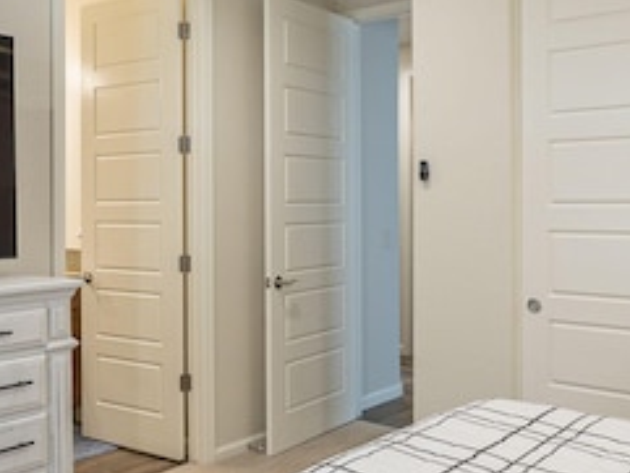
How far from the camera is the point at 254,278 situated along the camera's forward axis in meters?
3.93

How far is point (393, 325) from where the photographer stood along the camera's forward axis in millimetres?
4813

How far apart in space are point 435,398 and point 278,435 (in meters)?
0.93

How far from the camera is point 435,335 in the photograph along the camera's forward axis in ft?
10.8

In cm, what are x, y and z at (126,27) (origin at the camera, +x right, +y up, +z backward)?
(-98, 110, -377)

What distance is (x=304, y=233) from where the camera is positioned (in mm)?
3928

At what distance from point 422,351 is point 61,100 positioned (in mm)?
1908

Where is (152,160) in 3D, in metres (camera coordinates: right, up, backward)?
(-0.83, 0.39, -3.71)

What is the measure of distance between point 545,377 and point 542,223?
2.12 ft

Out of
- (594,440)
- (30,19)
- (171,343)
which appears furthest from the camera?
(171,343)

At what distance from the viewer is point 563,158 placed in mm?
2966

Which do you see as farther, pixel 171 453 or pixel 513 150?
pixel 171 453

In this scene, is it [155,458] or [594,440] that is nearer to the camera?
[594,440]

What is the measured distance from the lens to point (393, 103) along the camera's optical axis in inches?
183

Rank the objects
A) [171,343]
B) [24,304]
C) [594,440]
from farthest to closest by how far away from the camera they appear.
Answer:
[171,343] → [24,304] → [594,440]

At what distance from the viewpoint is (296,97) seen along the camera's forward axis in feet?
12.6

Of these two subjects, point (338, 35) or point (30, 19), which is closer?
point (30, 19)

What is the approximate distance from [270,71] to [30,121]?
4.18 ft

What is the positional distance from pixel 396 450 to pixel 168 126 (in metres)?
2.39

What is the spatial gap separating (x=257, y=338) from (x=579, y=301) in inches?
68.4

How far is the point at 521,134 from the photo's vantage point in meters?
3.07

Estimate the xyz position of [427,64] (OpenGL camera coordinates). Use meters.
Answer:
(0.52, 0.79, -3.30)

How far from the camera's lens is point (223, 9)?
3712 mm
